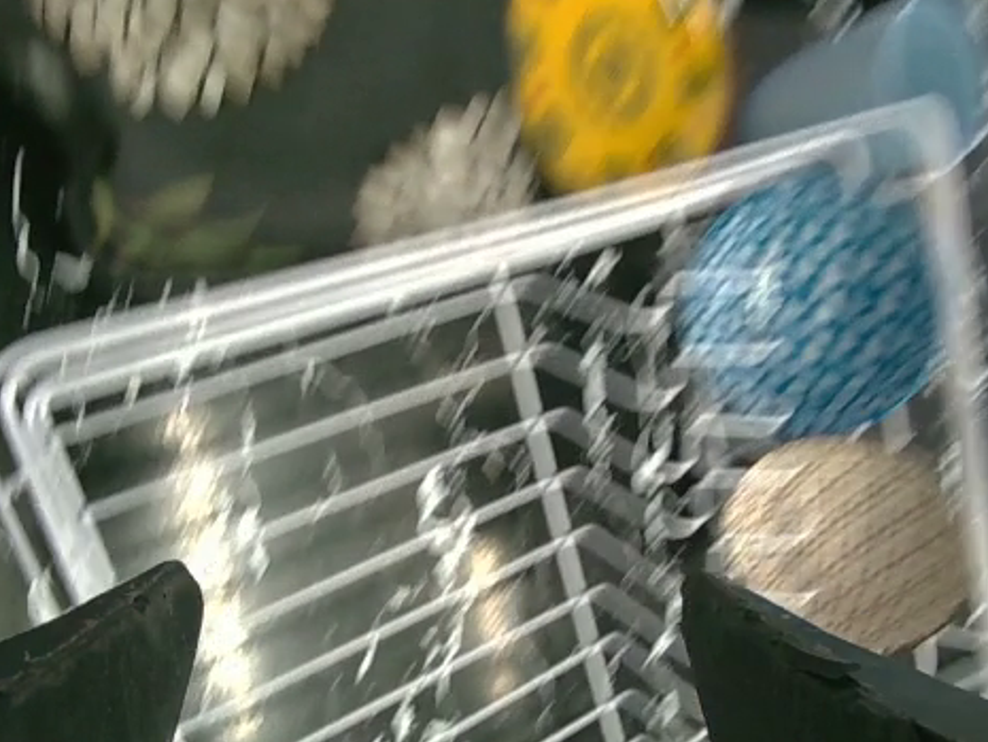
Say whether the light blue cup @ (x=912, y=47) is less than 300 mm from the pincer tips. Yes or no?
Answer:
No.
